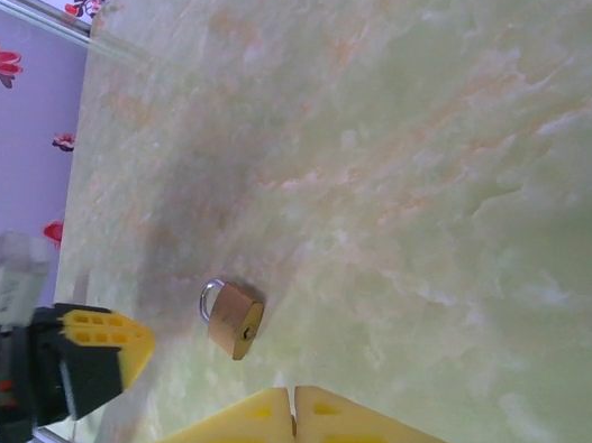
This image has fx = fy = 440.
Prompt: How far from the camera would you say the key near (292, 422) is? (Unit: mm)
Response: That's 73 mm.

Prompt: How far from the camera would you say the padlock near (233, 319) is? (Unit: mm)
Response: That's 322 mm.

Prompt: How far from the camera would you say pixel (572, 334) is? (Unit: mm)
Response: That's 186 mm.

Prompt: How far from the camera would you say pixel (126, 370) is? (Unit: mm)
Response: That's 279 mm.

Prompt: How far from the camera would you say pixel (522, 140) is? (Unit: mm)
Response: That's 217 mm.

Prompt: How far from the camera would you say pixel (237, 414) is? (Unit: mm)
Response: That's 77 mm.

